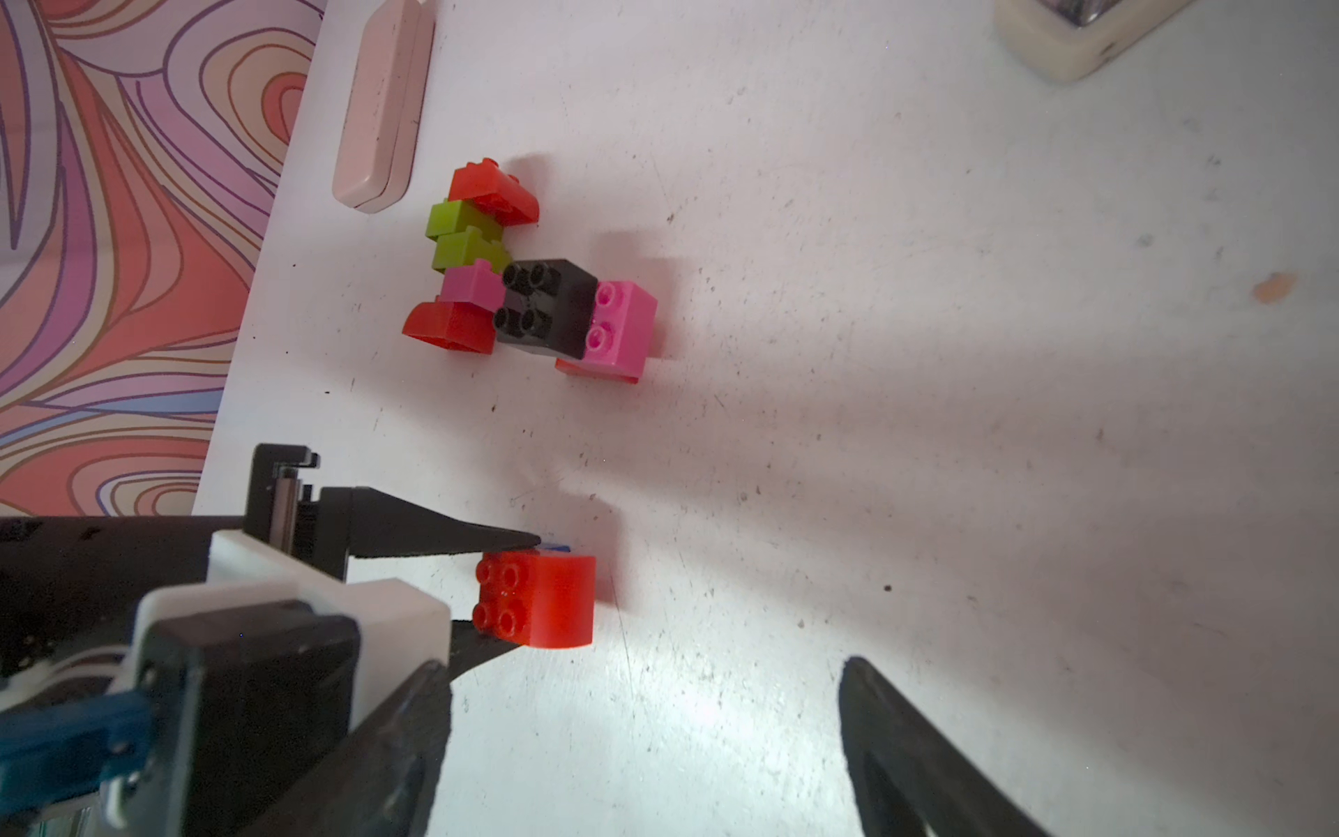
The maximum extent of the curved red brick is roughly 5.0 cm.
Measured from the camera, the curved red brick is 18.5 cm away.
